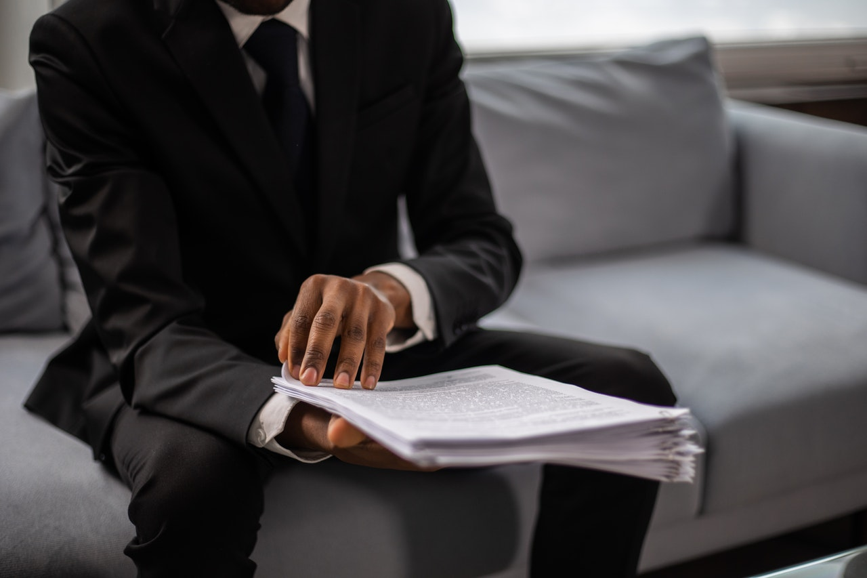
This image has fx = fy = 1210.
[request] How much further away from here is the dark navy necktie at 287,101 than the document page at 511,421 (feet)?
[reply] 1.1 ft
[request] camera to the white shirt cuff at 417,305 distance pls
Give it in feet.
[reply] 4.1 ft
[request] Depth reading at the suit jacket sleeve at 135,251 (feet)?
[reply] 3.9 ft
